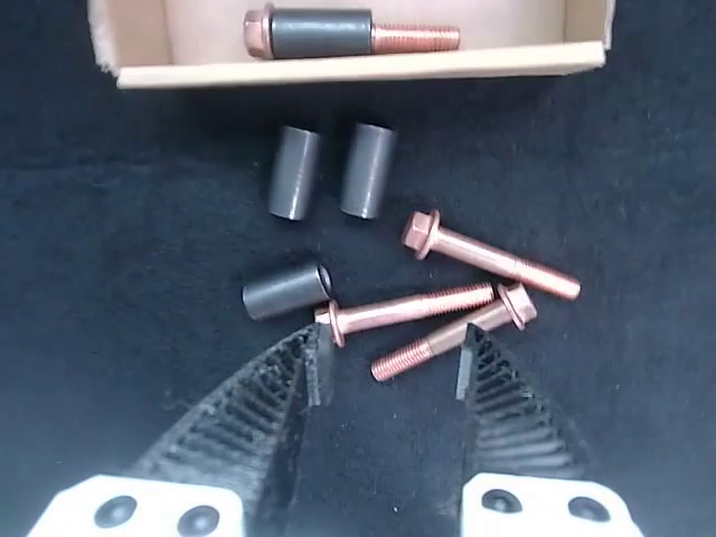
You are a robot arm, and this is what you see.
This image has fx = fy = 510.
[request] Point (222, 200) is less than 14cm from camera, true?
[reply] No.
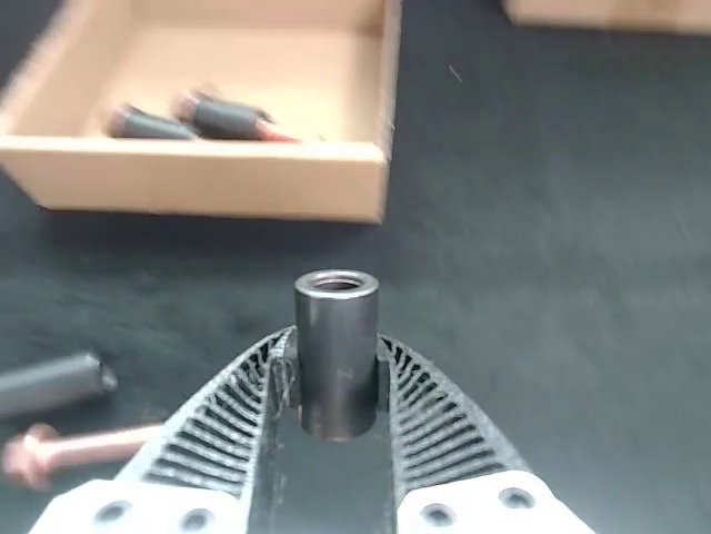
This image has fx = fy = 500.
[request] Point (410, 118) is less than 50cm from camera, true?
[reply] Yes.
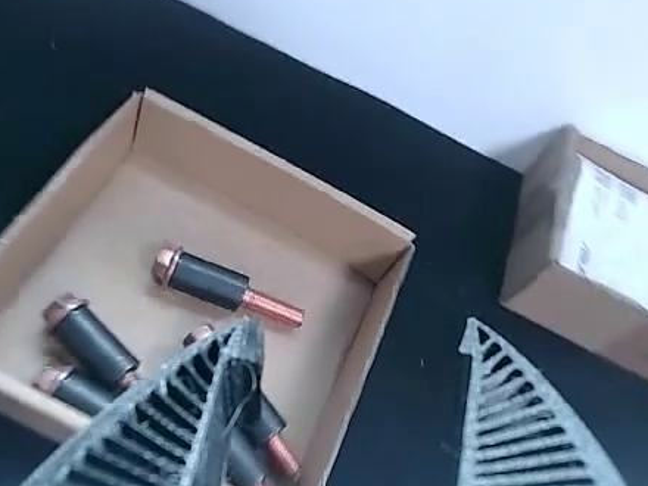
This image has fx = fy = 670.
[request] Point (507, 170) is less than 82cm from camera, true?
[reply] Yes.
